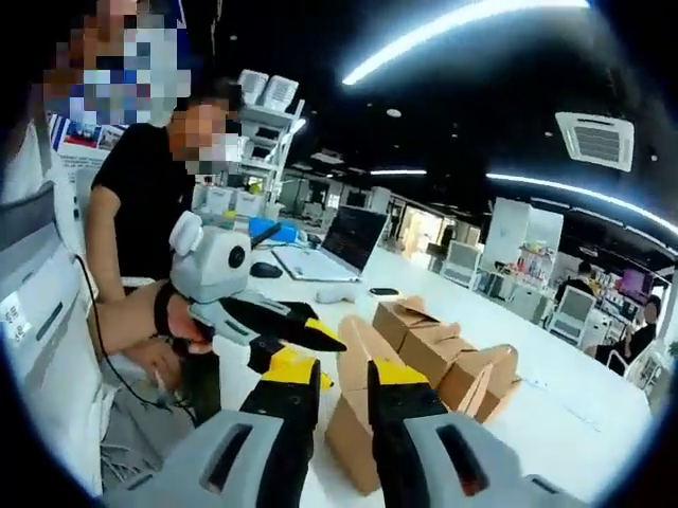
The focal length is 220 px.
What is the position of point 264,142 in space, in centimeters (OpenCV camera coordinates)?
(-122.9, -177.2, 300.2)

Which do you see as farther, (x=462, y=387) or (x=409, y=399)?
(x=462, y=387)

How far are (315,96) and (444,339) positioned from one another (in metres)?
3.759

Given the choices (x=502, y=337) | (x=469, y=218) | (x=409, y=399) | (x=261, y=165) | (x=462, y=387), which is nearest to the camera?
(x=409, y=399)

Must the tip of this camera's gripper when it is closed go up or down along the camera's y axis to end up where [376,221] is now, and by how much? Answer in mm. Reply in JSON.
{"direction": "up", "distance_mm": 180}

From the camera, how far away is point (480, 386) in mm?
208

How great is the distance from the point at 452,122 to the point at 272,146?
2.795m

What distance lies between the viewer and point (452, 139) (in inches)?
118.69

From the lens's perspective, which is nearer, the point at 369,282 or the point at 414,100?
the point at 369,282

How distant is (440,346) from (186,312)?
1.093ft

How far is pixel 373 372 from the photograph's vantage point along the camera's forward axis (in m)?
0.096

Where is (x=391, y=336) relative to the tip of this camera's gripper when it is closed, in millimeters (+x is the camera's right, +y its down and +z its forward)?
(76, 90, 252)

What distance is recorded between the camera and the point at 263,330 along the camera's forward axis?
0.213 metres

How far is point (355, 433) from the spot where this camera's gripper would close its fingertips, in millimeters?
105

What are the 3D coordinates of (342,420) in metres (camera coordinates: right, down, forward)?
(0.000, 0.157, 0.170)

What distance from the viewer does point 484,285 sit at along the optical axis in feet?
12.831

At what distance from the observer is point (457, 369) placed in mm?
254

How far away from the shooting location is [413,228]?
5.735 metres

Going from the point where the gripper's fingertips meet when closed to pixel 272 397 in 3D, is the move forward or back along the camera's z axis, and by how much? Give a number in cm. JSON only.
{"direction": "back", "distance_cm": 5.8}

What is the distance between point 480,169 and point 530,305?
2868 millimetres

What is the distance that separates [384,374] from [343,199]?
6.087 m

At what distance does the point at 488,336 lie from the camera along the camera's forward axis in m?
0.552

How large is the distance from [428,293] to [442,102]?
2.633m

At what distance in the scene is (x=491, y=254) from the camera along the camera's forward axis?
452.2 centimetres

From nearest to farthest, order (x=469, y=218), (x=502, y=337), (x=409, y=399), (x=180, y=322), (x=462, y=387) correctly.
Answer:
(x=409, y=399) < (x=180, y=322) < (x=462, y=387) < (x=502, y=337) < (x=469, y=218)

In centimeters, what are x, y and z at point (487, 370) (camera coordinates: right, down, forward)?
(19.6, 15.7, 22.6)
